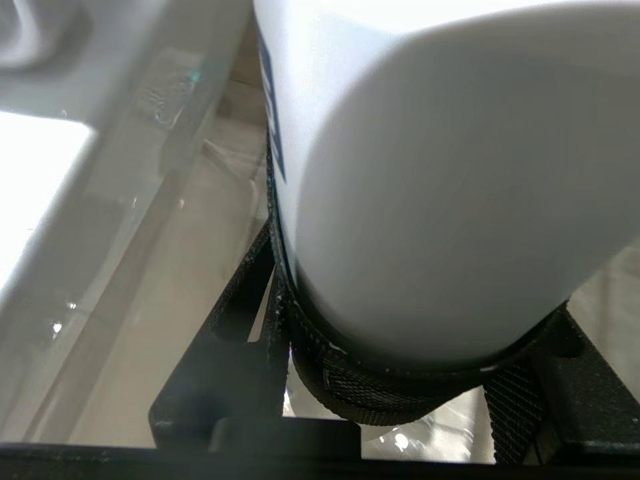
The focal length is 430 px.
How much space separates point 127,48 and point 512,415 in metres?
0.138

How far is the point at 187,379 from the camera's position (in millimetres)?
72

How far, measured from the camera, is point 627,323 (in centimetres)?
51.4

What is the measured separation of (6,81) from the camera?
0.119m

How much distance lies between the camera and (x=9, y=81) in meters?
0.119

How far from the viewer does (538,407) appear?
0.236ft

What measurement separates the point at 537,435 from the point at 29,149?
142mm

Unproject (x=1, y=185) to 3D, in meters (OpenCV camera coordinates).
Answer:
(-0.087, -0.015, 0.121)

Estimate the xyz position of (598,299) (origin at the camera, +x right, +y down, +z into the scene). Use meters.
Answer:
(0.357, 0.076, 0.525)

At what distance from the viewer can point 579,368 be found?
7.4 centimetres

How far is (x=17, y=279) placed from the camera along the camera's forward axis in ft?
0.385

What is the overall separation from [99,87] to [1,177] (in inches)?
1.42

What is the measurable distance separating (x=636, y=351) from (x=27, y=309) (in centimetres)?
61.4

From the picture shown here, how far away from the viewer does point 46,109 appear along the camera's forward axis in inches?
4.86

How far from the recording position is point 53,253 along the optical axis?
0.421 ft

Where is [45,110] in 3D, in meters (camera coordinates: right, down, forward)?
(-0.077, -0.036, 0.123)
